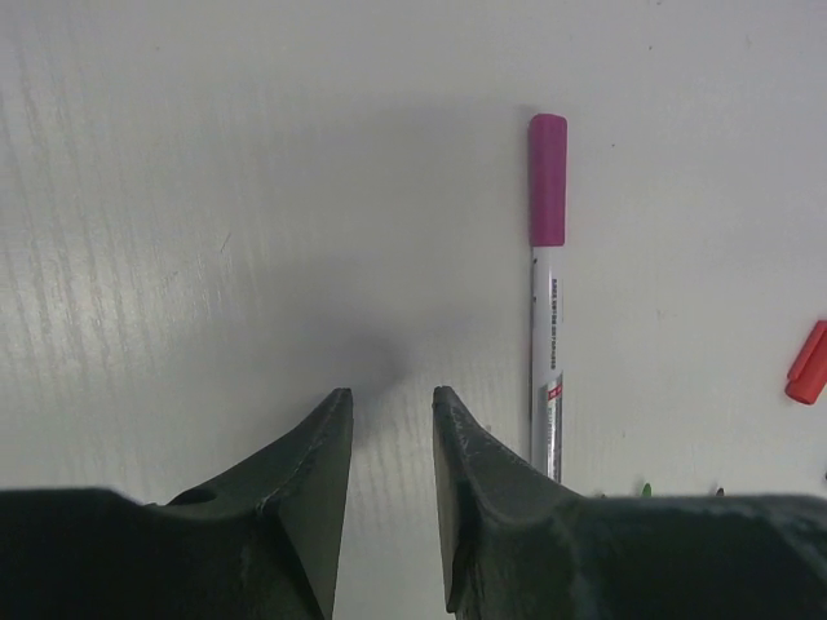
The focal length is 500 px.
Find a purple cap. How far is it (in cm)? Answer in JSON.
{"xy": [547, 128], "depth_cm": 15.8}
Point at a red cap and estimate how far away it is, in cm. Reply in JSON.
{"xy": [799, 375], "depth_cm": 22.2}
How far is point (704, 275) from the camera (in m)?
0.20
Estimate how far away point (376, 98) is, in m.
0.15
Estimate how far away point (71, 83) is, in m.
0.12
